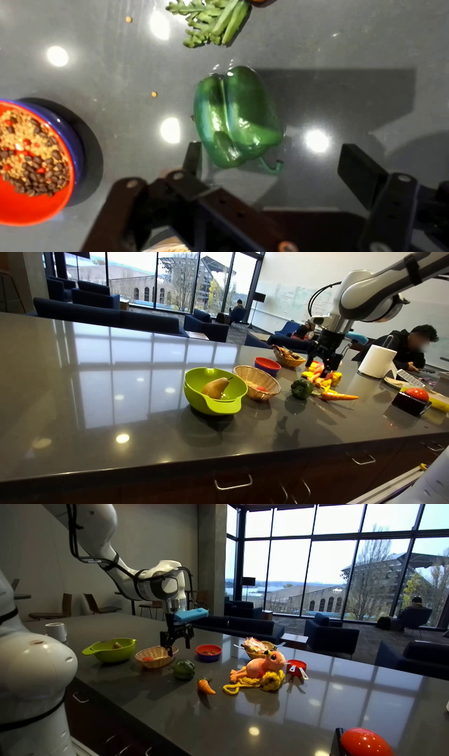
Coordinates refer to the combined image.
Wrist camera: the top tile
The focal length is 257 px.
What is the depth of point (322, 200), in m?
0.309
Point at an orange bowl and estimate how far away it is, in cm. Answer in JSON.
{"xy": [26, 212], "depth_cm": 29.3}
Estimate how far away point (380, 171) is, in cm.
12.7
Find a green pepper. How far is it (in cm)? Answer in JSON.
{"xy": [234, 118], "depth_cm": 20.5}
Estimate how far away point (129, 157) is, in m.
0.308
